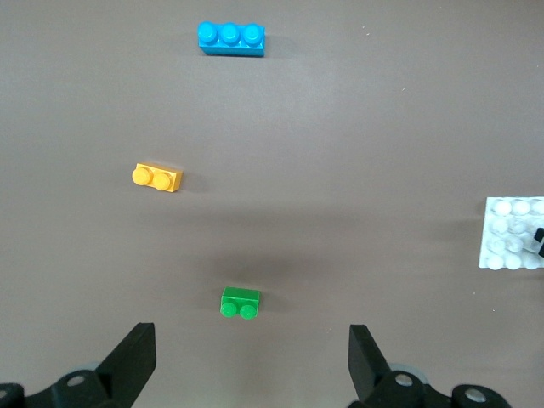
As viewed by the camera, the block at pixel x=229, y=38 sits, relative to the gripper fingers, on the left.
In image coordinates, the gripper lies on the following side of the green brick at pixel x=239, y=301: right.
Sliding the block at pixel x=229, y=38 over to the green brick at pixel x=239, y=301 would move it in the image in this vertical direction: down.
